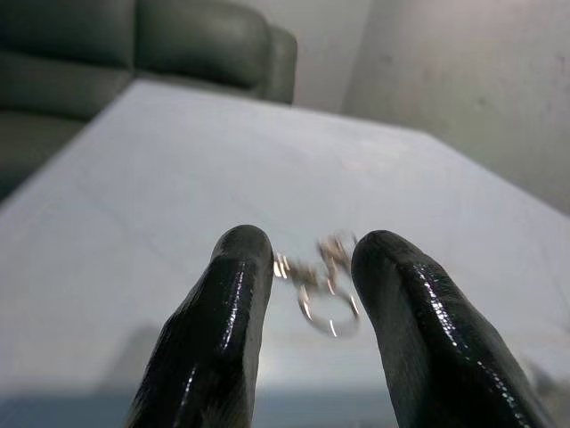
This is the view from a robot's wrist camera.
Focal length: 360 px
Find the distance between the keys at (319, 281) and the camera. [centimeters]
In this image, the depth of the keys at (319, 281) is roughly 27.0 centimeters.

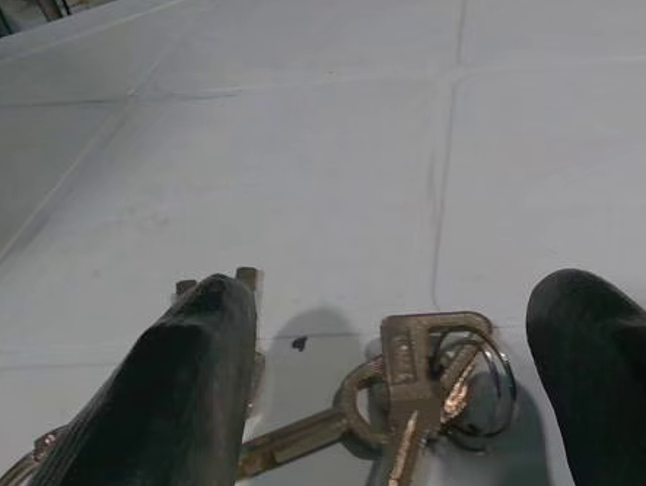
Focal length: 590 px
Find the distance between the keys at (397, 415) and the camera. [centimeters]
In this image, the depth of the keys at (397, 415) is roughly 9.9 centimeters.

